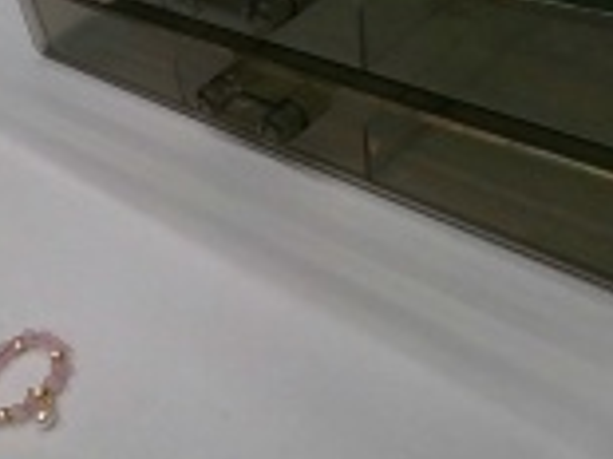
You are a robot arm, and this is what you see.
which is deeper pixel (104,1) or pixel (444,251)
Pixel (104,1)
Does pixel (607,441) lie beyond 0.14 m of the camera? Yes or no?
Yes
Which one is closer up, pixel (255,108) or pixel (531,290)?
Pixel (531,290)
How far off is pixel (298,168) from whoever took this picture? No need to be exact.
0.25 m
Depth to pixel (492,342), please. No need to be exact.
0.20 m
